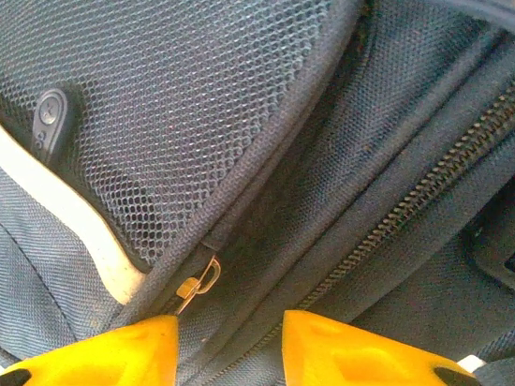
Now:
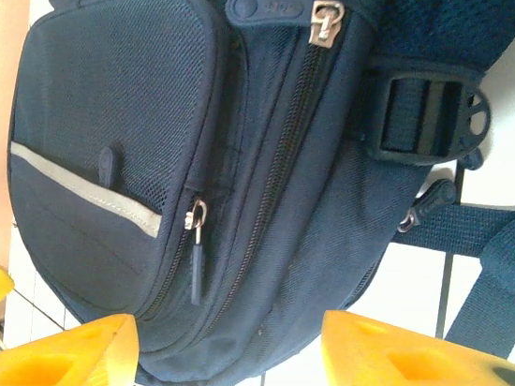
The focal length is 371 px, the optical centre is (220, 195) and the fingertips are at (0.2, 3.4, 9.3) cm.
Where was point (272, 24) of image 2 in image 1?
[456, 7]
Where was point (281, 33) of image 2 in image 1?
[456, 26]
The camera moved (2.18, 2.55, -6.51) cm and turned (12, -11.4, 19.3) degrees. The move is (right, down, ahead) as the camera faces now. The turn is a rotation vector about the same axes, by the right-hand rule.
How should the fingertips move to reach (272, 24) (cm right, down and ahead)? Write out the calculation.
Same point in image 1: (456, 7)
Lens distortion: small
With the camera's turn undone = (456, 7) rotated by (-12, 11.4, -19.3) degrees = (471, -2)
Disparity in x = 471 − 272 = 199 px
Pixels from centre = 471 − 220 = 251 px
Depth = (focal length × move right − pixels from centre × move ahead) ÷ disparity = (371 × 2.18 − 251 × (-6.51)) ÷ 199 = (808.78 − (-1634.01)) ÷ 199 = 2442.79 ÷ 199 = 12.3 cm
Right of the camera = (x − centre x) × depth ÷ focal length = (272 − 220) × 12.3 ÷ 371 = 1.7 cm
Down from the camera = (y − centre y) × depth ÷ focal length = (24 − 195) × 12.3 ÷ 371 = -5.7 cm
Offset = (right, down, depth) − fingertips = (1.7, -5.7, 12.3) − (0.2, 3.4, 9.3) = (1.5, -9.1, 3.0) cm
Between the fingers? no
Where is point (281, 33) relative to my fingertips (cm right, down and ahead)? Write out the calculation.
Same point in image 1: (456, 26)
Lens distortion: small
With the camera's turn undone = (456, 26) rotated by (-12, 11.4, -19.3) degrees = (480, 14)
Disparity in x = 480 − 281 = 199 px
Pixels from centre = 480 − 220 = 260 px
Depth = (focal length × move right − pixels from centre × move ahead) ÷ disparity = (371 × 2.18 − 260 × (-6.51)) ÷ 199 = (808.78 − (-1692.6)) ÷ 199 = 2501.38 ÷ 199 = 12.6 cm
Right of the camera = (x − centre x) × depth ÷ focal length = (281 − 220) × 12.6 ÷ 371 = 2.1 cm
Down from the camera = (y − centre y) × depth ÷ focal length = (33 − 195) × 12.6 ÷ 371 = -5.5 cm
Offset = (right, down, depth) − fingertips = (2.1, -5.5, 12.6) − (0.2, 3.4, 9.3) = (1.9, -8.9, 3.3) cm
Between the fingers? no
